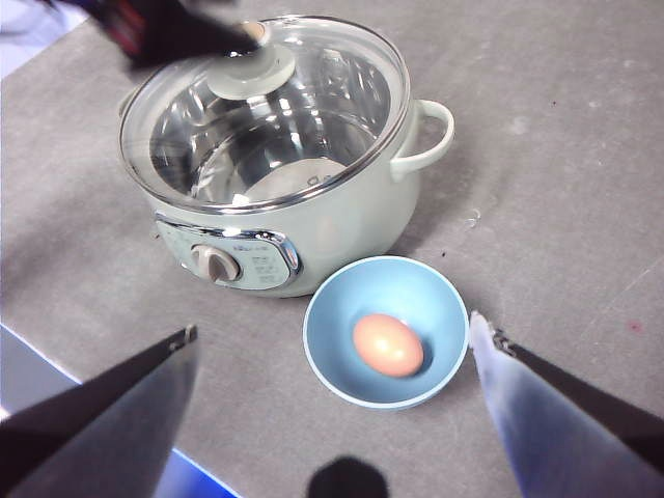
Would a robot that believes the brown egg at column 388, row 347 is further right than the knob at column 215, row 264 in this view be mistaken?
no
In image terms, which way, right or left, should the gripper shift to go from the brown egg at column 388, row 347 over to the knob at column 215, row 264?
left
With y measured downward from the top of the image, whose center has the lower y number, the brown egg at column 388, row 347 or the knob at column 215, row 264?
the knob
